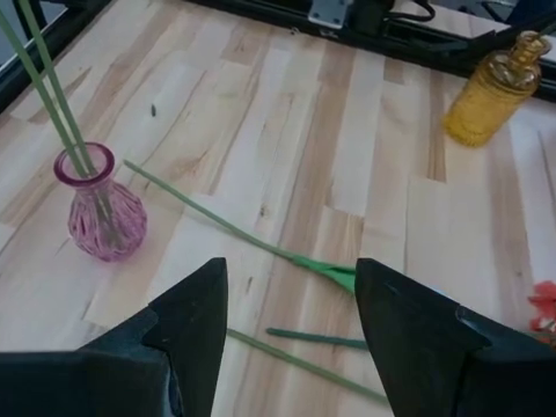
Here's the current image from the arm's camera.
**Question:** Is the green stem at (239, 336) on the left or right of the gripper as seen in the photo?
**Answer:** left

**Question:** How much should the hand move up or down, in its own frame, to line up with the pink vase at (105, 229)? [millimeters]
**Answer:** 55mm down

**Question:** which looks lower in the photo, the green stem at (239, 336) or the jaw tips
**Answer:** the green stem at (239, 336)

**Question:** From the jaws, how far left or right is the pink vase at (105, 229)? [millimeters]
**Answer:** 126mm left

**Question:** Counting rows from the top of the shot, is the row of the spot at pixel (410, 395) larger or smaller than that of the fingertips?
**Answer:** larger

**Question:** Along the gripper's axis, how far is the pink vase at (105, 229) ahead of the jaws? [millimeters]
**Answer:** 167mm

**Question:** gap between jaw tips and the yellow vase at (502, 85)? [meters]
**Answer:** 0.417m

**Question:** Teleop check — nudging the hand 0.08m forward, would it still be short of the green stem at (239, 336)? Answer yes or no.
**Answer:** yes

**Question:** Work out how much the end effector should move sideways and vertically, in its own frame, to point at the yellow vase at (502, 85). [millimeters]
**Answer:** 253mm right, then 47mm up

